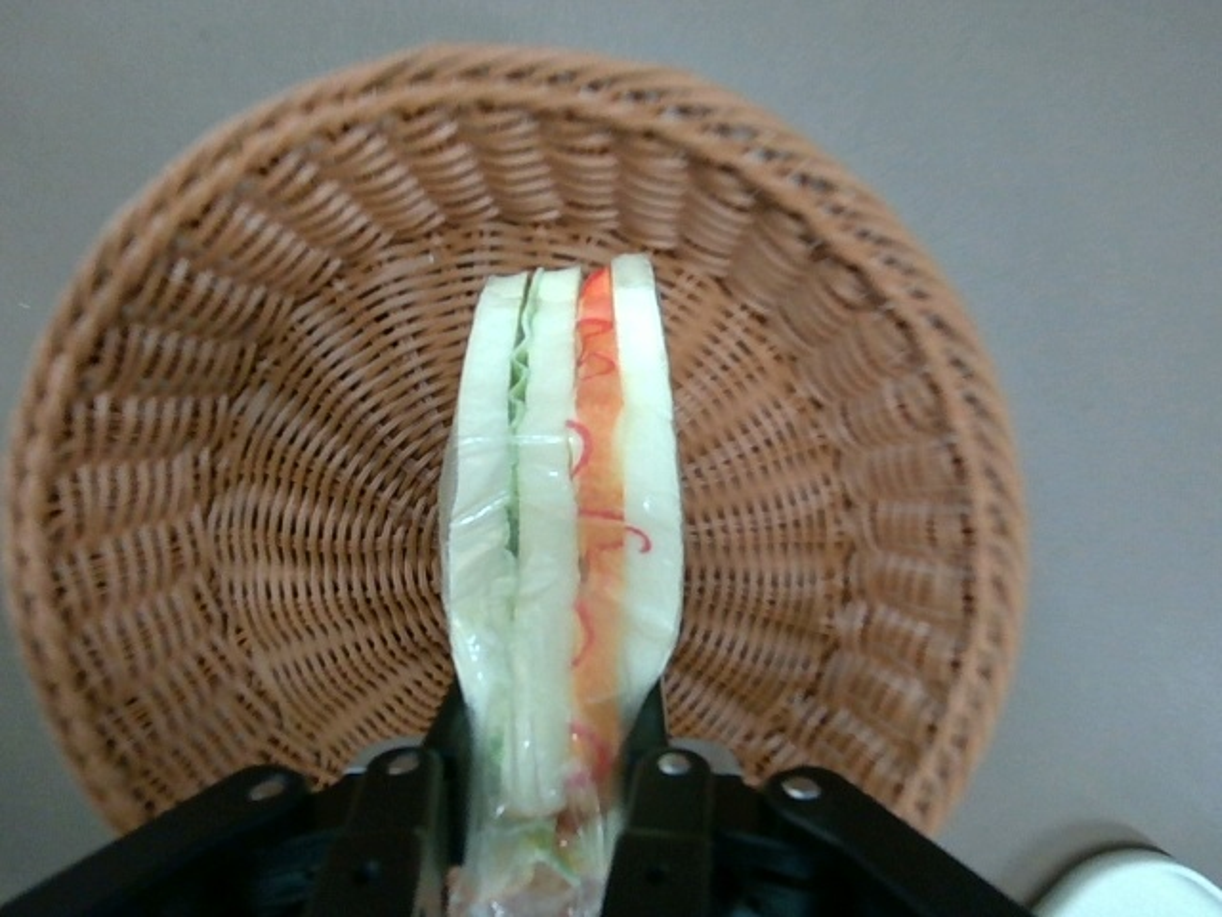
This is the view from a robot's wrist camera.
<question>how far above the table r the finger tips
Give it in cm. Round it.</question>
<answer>11 centimeters</answer>
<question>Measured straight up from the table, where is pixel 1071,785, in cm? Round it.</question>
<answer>0 centimeters</answer>
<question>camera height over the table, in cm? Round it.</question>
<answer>26 centimeters</answer>
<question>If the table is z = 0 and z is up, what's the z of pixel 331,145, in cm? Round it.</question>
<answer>5 centimeters</answer>
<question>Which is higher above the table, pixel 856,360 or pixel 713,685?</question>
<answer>pixel 856,360</answer>
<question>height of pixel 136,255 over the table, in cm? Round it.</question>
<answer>6 centimeters</answer>
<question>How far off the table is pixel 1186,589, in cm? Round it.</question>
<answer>0 centimeters</answer>
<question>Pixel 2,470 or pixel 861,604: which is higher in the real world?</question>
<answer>pixel 2,470</answer>
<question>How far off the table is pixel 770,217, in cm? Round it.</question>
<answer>5 centimeters</answer>
